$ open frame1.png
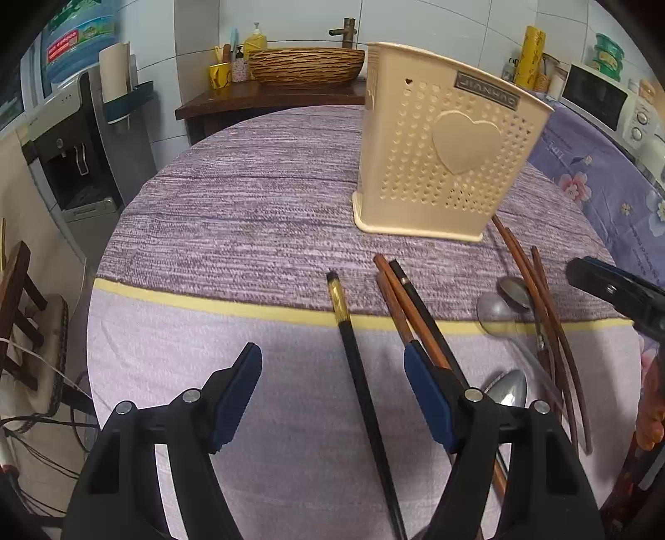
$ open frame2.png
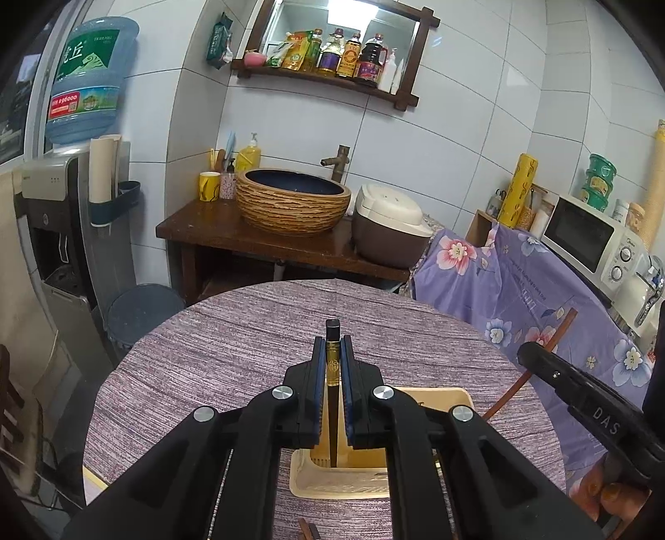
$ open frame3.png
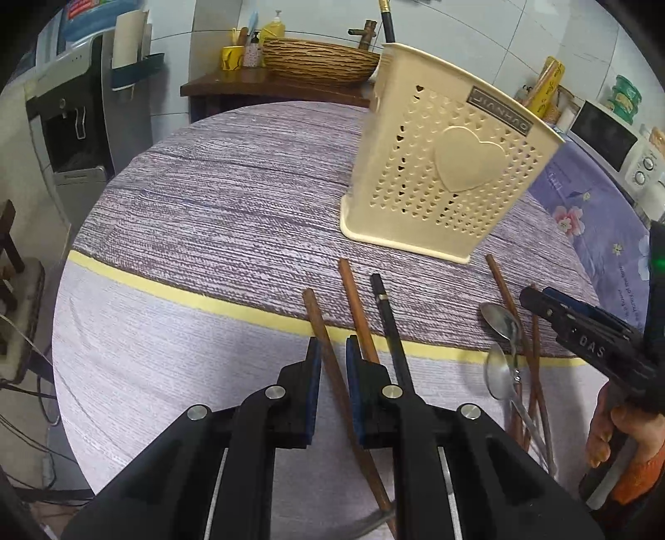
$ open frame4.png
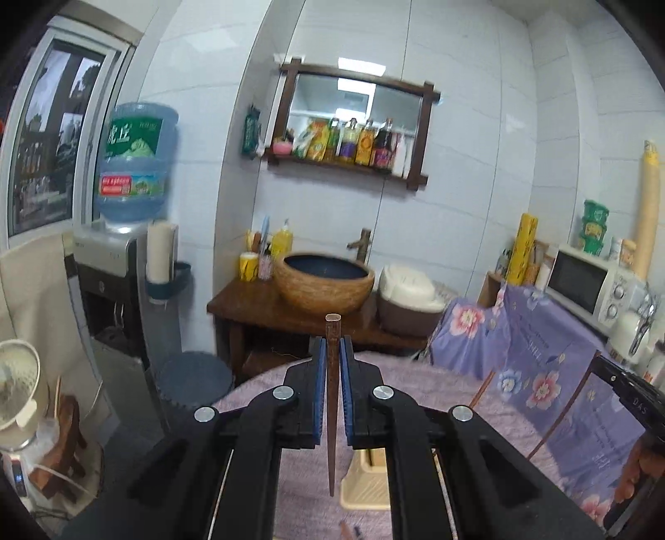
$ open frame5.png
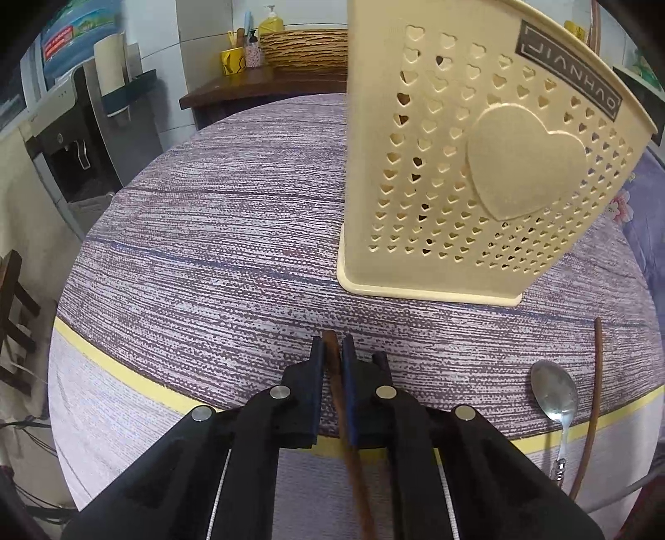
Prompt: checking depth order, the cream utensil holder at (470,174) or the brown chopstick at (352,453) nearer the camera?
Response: The cream utensil holder.

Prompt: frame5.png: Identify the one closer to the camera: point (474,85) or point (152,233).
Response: Point (474,85).

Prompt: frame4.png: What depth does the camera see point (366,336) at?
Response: 0.825 m.

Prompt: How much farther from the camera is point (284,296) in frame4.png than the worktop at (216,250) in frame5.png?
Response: 0.749 m.

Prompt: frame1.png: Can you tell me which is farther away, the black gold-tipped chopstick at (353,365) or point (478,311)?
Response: Point (478,311).

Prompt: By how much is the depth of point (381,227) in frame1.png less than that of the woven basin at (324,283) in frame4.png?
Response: 0.599 m.

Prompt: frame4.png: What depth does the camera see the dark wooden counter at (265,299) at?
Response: 0.938 m.

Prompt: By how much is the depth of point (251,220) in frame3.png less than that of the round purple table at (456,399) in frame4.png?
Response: 0.345 m.

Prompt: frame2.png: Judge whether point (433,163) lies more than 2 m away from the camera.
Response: No.

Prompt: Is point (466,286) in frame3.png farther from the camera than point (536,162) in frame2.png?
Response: No.

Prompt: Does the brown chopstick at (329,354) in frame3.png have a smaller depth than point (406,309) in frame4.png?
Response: Yes.

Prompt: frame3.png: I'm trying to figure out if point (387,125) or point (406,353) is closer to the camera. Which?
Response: Point (387,125).

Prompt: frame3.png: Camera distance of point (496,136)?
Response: 0.120 m.

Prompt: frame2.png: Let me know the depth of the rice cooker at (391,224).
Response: 0.640 m.

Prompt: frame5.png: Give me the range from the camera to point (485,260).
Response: 0.114 m.

